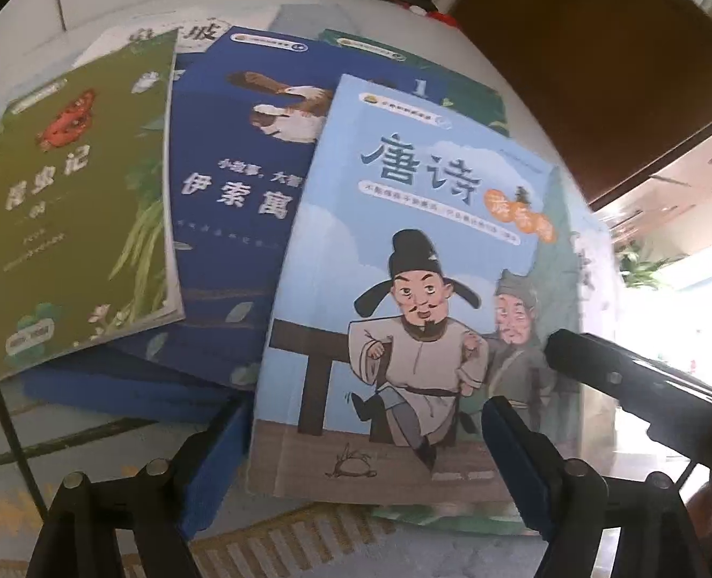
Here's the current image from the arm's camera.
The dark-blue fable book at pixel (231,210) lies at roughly 13.3 centimeters from the camera.
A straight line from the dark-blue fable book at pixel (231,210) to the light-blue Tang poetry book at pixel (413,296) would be 8.6 centimeters long.
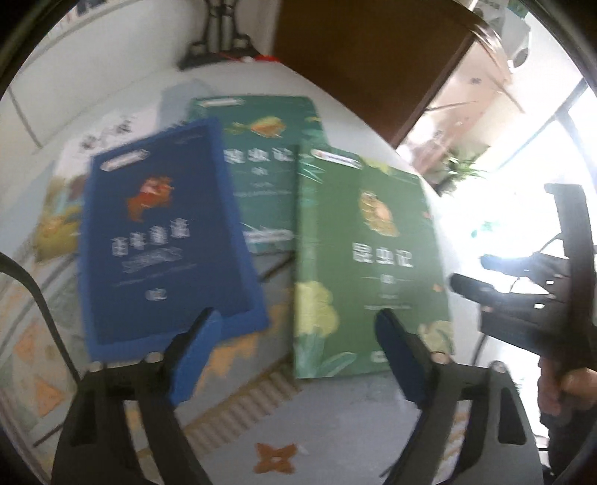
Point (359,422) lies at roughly 15.0 centimeters from the camera.
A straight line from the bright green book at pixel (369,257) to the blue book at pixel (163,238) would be 17.6 centimeters long.
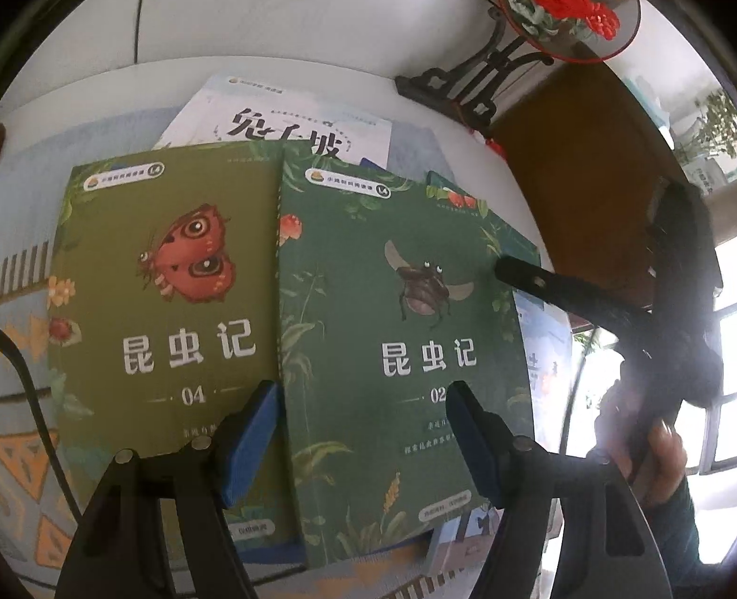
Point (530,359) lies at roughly 20.4 centimeters from the camera.
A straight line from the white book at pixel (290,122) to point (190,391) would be 19.0 centimeters long.
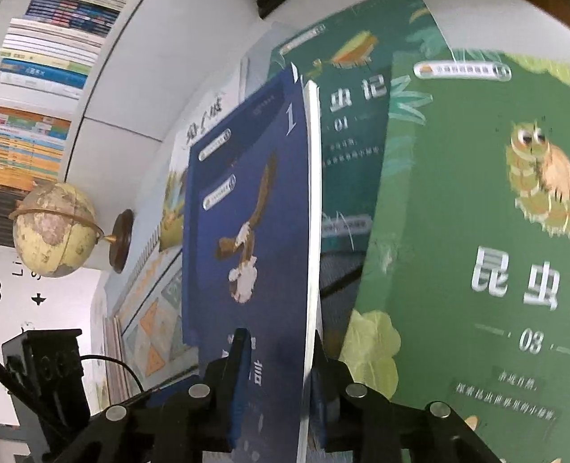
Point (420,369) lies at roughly 9.5 centimeters from the camera.
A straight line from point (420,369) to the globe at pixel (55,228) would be 51.7 centimeters long.
